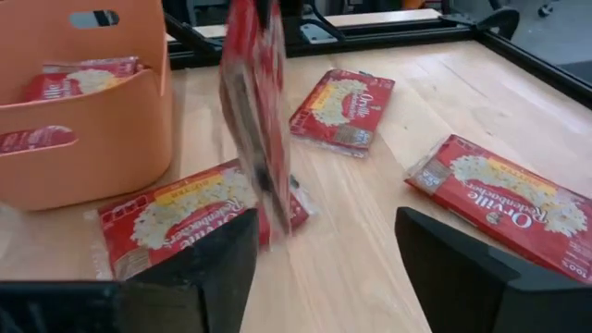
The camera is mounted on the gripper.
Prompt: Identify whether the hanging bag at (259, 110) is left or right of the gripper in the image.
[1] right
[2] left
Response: 2

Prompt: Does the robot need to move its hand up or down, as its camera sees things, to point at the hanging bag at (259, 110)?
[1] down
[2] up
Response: 2

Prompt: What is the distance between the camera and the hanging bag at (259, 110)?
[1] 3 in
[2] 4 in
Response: 2

